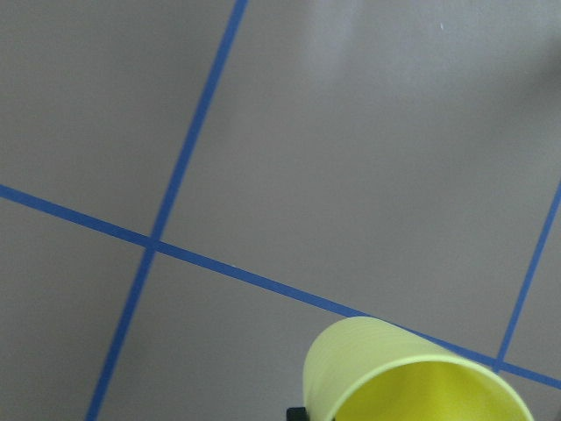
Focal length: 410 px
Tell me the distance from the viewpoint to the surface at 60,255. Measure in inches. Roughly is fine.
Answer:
Roughly 14 in.
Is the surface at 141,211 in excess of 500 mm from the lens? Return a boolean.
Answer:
false
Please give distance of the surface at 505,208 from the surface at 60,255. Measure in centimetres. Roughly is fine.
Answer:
Roughly 45 cm.
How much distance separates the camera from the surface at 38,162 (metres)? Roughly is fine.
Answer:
Around 0.35 m.
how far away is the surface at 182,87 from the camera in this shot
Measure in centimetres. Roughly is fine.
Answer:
Around 37 cm.
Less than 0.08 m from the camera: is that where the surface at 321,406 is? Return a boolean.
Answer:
false
